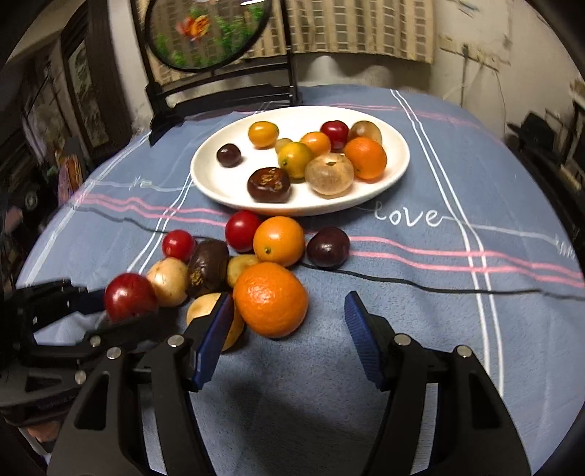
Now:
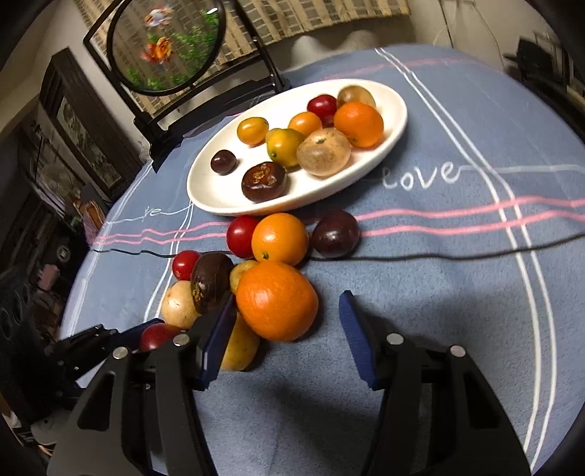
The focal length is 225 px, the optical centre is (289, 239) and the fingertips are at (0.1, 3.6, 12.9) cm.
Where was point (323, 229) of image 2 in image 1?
[320, 240]
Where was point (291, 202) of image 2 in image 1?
[293, 210]
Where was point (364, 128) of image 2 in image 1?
[369, 163]
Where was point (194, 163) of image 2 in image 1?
[200, 148]
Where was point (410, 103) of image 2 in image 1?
[412, 151]
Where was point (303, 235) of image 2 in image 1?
[302, 241]
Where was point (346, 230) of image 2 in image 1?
[340, 246]
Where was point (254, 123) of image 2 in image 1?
[266, 127]
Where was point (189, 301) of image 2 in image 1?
[177, 279]
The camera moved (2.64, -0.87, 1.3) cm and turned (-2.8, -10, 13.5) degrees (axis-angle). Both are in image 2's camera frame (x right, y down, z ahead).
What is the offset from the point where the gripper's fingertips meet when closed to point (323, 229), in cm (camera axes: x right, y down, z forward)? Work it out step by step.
Match in image 1: (320, 240)
Lens distortion: small
Corrected for the turn = (320, 240) rotated by (2.8, 10, -13.5) degrees = (359, 217)
Parallax in x = 359 − 323 = 36 px
Pixels from centre = 359 − 289 = 70 px
Depth = (focal length × move right − pixels from centre × move ahead) ÷ parallax = (225 × 2.64 − 70 × 1.3) ÷ 36 = (594 − 91) ÷ 36 = 503 ÷ 36 = 14.0 cm
Right of the camera = (x − centre x) × depth ÷ focal length = (323 − 289) × 14.0 ÷ 225 = 2.1 cm
Down from the camera = (y − centre y) × depth ÷ focal length = (229 − 239) × 14.0 ÷ 225 = -0.6 cm
From the fingertips = (right, down, depth) − fingertips = (2.1, -0.6, 14.0) − (0.1, 3.6, 12.9) = (2.0, -4.2, 1.1) cm
Would the fingertips close on that exact spot? no
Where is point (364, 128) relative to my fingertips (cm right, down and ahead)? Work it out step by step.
Match in image 1: (369, 163)
Lens distortion: too large to triangulate
Estimated depth ≈ 16.0 cm
Right of the camera ≈ 6.1 cm
Down from the camera ≈ -9.0 cm
From the fingertips = (right, down, depth) − fingertips = (6.1, -9.0, 16.0) − (0.1, 3.6, 12.9) = (6.0, -12.6, 3.1) cm
Would the fingertips close on that exact spot? no
